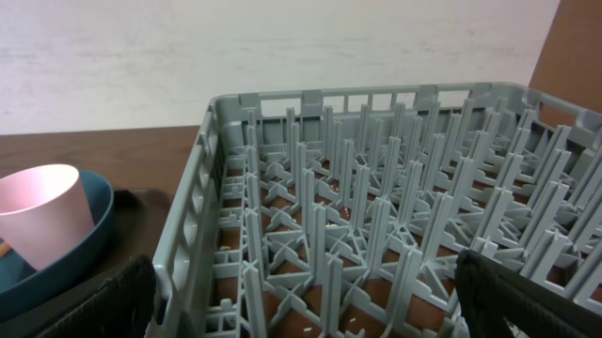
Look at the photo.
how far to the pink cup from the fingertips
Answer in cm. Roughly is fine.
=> 26 centimetres
